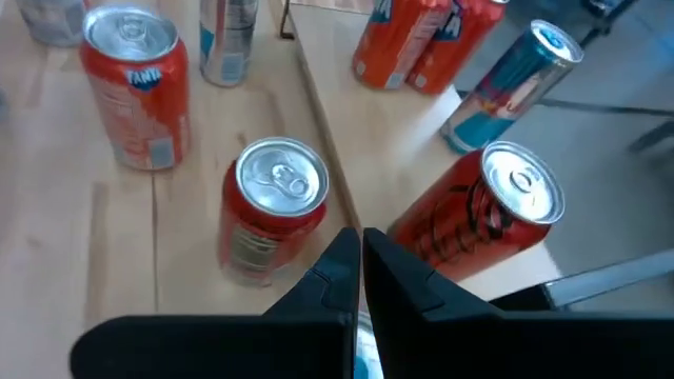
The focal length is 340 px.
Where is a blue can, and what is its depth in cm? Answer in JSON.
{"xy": [543, 54], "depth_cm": 27.2}
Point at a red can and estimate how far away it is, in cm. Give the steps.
Position in the image: (486, 214)
Opposite edges: (443, 174), (517, 252)
Span in the image = sqrt((517 - 443)**2 + (252 - 174)**2) = 108 px
Real span ~ 6.0 cm
Distance = focal length * real span / span in the image = 340 * 6.0 / 108 = 18.9 cm
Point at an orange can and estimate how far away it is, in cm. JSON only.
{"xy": [405, 20], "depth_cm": 31.4}
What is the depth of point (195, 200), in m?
0.301
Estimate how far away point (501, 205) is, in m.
0.176
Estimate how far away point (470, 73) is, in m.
2.192
